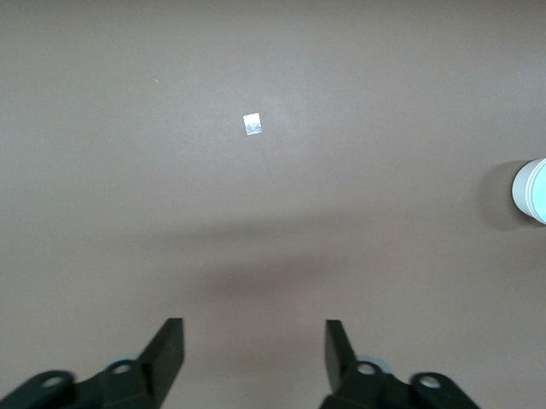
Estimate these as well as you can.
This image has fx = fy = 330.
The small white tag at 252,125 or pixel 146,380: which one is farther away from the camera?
small white tag at 252,125
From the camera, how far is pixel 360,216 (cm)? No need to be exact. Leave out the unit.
56
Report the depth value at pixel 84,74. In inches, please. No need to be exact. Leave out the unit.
20
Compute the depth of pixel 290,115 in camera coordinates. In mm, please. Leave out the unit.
526
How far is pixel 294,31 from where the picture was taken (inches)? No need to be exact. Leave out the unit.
20
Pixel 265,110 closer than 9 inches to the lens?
no
